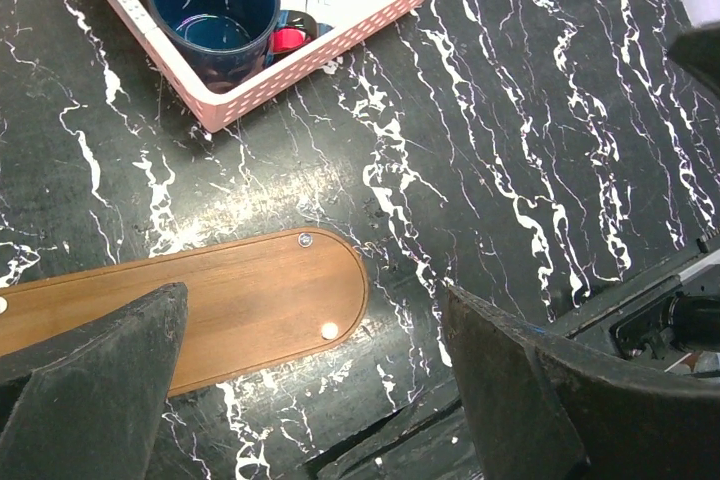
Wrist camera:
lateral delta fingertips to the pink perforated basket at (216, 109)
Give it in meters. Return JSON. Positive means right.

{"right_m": -0.068}

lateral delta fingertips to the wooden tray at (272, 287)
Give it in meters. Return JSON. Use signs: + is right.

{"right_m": -0.034}

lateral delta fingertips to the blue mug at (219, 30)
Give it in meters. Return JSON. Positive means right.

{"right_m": -0.081}

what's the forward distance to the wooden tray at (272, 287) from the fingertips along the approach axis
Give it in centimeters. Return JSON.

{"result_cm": 10.8}

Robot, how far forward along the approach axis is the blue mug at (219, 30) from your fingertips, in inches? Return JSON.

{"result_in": 11.2}

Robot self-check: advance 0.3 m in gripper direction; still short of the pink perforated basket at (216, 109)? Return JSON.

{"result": false}

